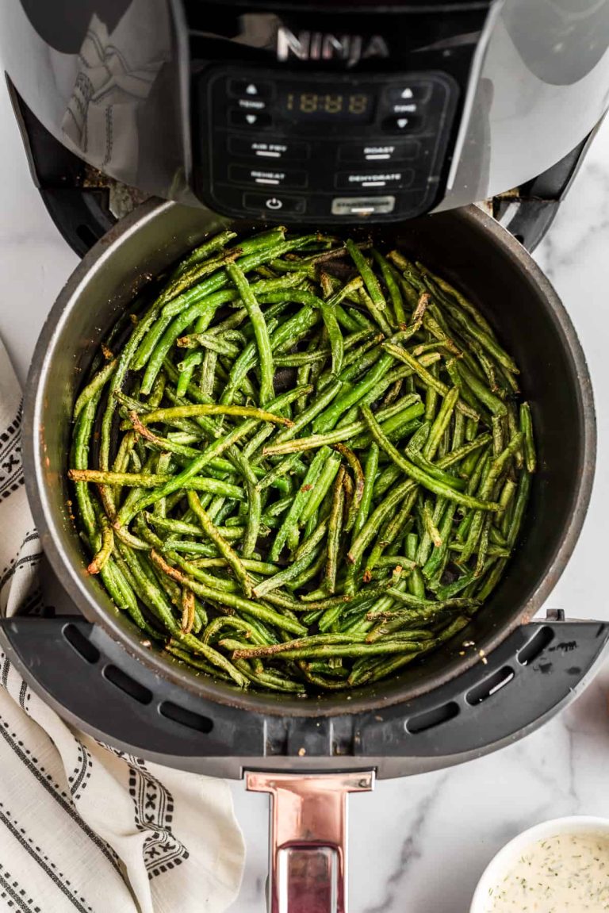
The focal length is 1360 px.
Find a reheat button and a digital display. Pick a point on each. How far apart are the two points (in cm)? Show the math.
Reheat button: at (266, 176), depth: about 58.5 cm
Digital display: at (327, 105), depth: about 54.5 cm
Difference across the image: about 3.3 cm
Depth difference = 58.5 - 54.5 = 4.0 cm
Total distance = sqrt(difference across the image^2 + depth difference^2) = sqrt(3.3^2 + 4.0^2) = 5.2 cm
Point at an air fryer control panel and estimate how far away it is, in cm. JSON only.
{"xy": [323, 143], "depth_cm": 56.2}
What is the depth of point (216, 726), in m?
0.68
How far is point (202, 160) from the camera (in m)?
0.59
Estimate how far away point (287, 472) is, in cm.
79.2
